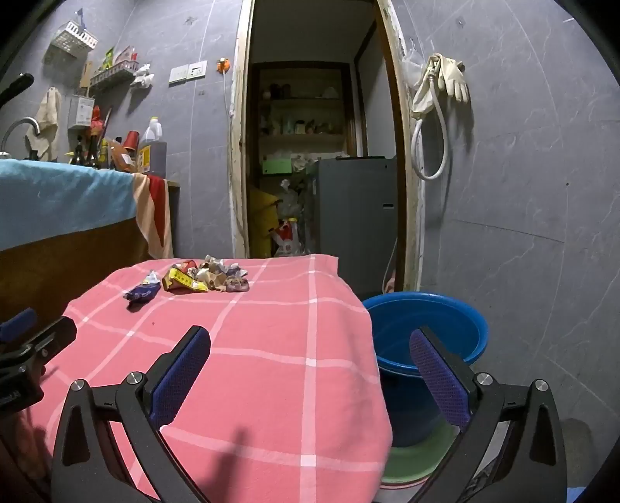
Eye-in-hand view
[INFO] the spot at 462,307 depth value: 409 millimetres
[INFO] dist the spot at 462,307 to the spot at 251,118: 2132 millimetres
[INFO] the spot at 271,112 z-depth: 1877 millimetres
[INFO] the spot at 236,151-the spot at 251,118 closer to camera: the spot at 236,151
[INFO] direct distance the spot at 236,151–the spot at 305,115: 1478 millimetres
